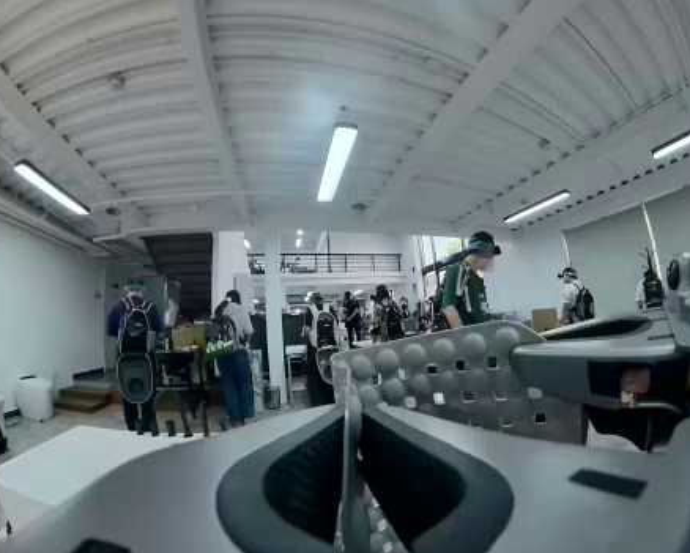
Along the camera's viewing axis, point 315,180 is 9.3 ft out.
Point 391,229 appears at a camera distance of 12.9 ft.
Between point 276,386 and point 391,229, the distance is 9.9 ft.
